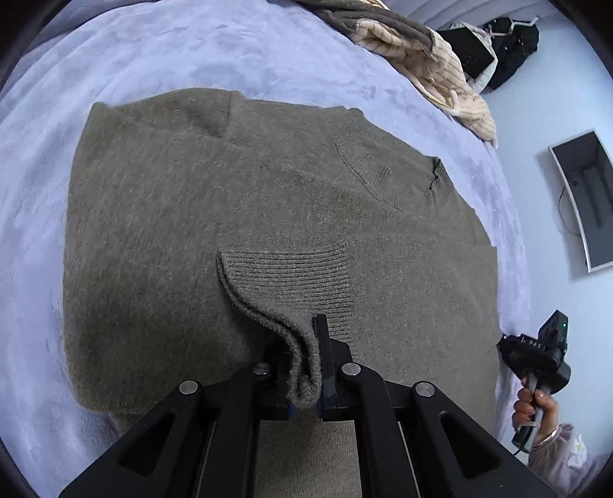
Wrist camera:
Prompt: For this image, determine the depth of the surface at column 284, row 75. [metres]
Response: 0.16 m

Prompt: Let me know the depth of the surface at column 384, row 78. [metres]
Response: 0.23 m

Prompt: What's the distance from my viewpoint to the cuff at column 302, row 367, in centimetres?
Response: 8 cm

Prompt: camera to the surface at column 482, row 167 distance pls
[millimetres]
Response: 394 mm

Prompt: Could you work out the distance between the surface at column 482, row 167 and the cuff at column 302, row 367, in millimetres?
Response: 563 mm

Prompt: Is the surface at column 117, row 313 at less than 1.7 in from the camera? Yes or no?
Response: no

